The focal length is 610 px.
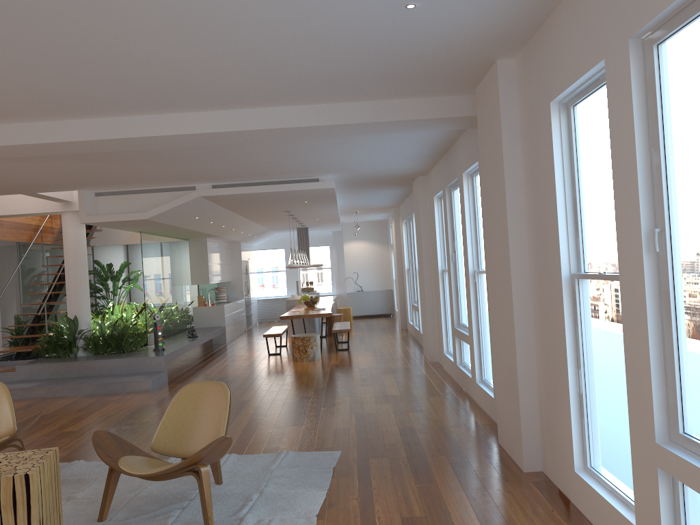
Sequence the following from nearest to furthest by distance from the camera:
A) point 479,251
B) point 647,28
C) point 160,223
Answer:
point 647,28
point 479,251
point 160,223

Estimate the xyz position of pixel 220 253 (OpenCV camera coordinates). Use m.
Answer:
(-3.03, -0.22, 14.19)

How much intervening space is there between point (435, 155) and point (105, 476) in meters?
4.82

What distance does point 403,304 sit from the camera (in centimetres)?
1355

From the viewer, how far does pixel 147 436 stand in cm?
567

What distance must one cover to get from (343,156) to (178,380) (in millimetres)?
4127

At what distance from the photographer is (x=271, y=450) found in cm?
498

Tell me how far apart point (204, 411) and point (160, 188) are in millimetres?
4871

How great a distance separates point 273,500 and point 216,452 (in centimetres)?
57

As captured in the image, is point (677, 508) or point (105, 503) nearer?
point (677, 508)

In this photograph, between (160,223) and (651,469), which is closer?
(651,469)

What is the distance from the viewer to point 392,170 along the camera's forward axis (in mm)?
8099

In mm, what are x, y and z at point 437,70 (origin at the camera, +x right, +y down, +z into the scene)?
(618, -1349, 4265)

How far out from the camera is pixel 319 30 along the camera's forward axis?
3405 mm

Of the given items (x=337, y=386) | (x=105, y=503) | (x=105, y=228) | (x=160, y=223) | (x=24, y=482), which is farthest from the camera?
(x=105, y=228)

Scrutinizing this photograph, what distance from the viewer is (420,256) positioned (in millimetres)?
9166

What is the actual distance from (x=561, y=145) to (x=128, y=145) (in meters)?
3.58

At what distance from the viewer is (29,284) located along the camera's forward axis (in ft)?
36.2

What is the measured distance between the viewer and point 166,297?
11.1 metres

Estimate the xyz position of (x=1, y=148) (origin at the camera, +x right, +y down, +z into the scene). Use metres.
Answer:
(-2.90, -0.94, 5.03)

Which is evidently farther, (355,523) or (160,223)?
(160,223)

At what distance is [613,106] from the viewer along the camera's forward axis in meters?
2.70

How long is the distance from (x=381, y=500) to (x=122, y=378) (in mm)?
5506
